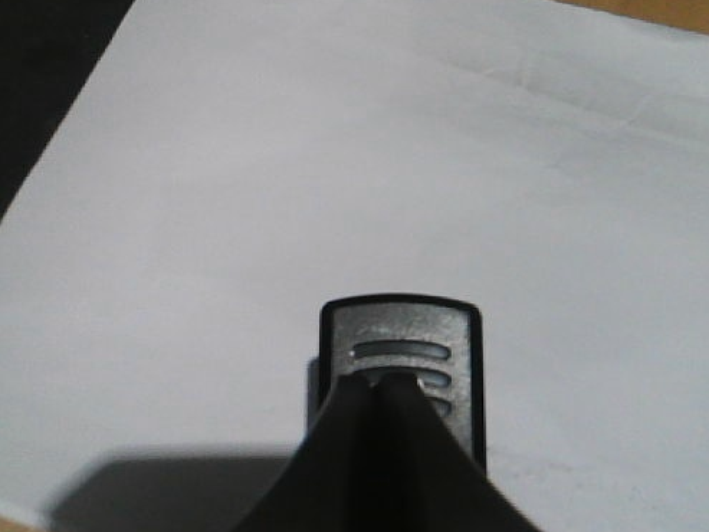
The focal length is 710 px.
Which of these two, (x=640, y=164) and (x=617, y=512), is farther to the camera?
(x=640, y=164)

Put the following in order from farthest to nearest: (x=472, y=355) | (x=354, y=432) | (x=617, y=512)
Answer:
(x=617, y=512), (x=472, y=355), (x=354, y=432)

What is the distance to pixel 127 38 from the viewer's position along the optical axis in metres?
0.255

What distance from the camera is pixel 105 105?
24.8 cm

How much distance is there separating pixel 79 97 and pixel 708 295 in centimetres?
21.4

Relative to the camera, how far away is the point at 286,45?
25.5 cm

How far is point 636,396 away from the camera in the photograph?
204 mm

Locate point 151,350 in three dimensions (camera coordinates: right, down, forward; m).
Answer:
(-0.061, 0.025, 0.216)

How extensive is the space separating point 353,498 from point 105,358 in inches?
6.05

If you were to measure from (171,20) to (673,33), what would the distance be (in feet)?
0.602

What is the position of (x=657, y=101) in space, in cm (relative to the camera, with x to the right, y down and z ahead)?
(10.6, -5.8, 24.8)

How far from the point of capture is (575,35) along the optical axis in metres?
0.257

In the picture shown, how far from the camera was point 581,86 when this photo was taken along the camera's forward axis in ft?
0.823

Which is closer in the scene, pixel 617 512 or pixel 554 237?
pixel 617 512

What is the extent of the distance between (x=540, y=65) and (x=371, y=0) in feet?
0.214

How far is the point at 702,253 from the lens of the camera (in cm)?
22.1

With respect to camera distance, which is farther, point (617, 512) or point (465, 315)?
point (617, 512)

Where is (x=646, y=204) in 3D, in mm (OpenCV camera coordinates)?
(95, -20, 229)

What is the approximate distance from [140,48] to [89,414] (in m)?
0.129

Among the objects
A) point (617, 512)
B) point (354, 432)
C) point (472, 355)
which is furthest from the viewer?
point (617, 512)

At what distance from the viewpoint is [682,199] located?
0.230 meters

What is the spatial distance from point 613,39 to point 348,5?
9.7cm

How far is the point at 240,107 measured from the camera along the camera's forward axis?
247mm
